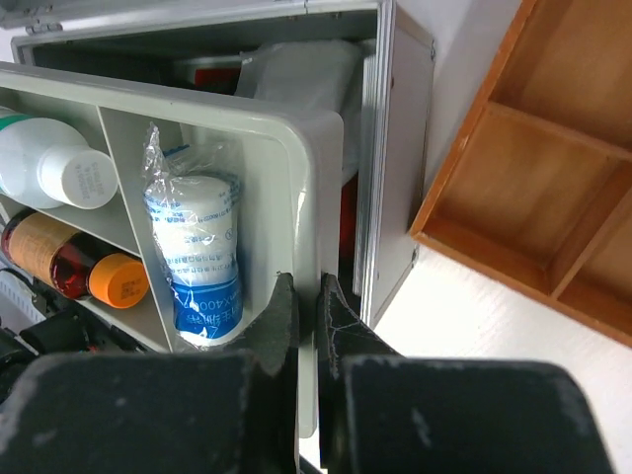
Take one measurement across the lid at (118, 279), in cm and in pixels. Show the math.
Real size ≈ 3.1 cm
Edges: (94, 268), (145, 293)
Size in pixels = √((145 − 94)² + (293 − 268)²) = 57 px
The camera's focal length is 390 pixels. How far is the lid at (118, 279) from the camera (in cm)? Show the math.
Depth = focal length × real size / size in pixels = 390 × 3.1 / 57 = 21.2 cm
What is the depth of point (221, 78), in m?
0.31
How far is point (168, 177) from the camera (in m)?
0.15
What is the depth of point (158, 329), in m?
0.22
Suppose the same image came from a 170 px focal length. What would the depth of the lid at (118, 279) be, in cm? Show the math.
Depth = focal length × real size / size in pixels = 170 × 3.1 / 57 = 9.2 cm
